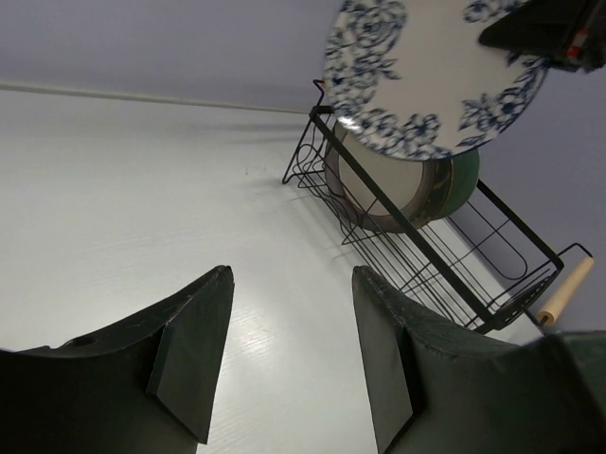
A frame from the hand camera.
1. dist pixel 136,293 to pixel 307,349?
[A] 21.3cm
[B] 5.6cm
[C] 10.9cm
[A] 21.3cm
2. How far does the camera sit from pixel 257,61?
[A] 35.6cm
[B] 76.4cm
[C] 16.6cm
[B] 76.4cm
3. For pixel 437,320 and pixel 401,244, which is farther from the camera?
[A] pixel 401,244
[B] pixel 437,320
[A] pixel 401,244
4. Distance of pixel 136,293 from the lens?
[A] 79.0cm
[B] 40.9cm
[B] 40.9cm
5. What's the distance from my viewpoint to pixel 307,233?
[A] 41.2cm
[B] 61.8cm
[B] 61.8cm
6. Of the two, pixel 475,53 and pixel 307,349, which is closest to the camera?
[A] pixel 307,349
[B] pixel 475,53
[B] pixel 475,53
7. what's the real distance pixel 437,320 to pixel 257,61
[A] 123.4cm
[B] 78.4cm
[B] 78.4cm
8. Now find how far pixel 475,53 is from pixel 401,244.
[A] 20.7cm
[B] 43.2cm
[B] 43.2cm
